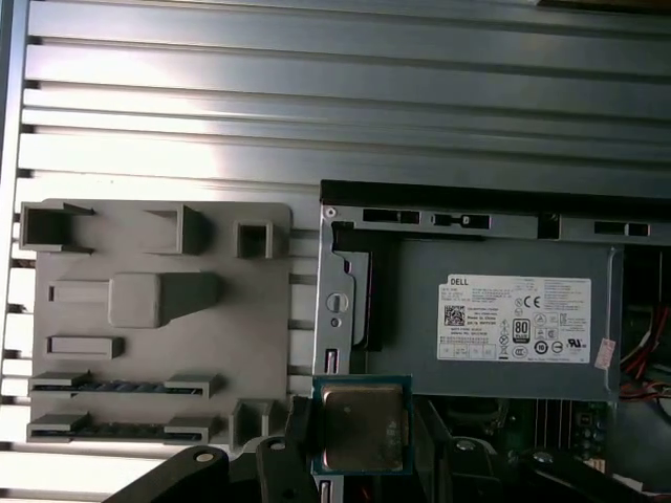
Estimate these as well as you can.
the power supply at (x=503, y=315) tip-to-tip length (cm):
12.1
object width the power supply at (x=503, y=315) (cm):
7.8
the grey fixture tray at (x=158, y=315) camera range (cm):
21.8
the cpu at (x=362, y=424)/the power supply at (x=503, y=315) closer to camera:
cpu
